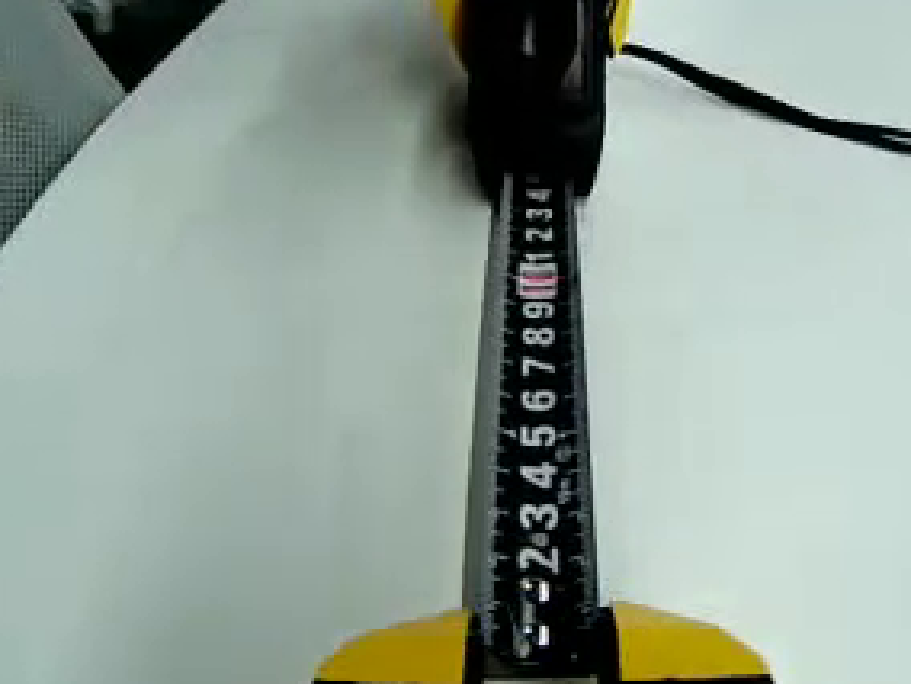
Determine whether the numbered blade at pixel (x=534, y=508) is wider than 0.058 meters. no
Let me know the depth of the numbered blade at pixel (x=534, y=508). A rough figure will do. Around 14 centimeters.
